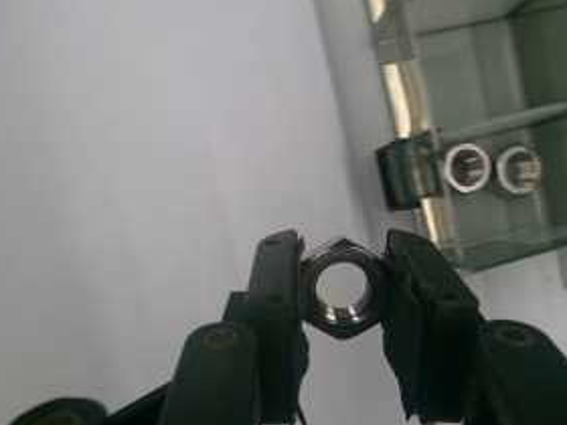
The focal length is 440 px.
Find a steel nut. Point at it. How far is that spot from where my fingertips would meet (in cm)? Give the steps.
Where the fingertips would meet: pixel (339, 264), depth ≈ 11.2 cm
Steel nut: pixel (343, 322), depth ≈ 9.7 cm
Forward = object depth − fingertip depth = 9.7 − 11.2 = -1.5 cm
Right of the fingertips ≈ 0.0 cm
Down from the fingertips ≈ 1.2 cm
Total distance = √(forward² + right² + down²) = √((-1.5)² + 0.0² + 1.2²) = 1.9 cm
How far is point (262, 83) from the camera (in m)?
0.181
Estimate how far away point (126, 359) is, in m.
0.179
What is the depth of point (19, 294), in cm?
17.2
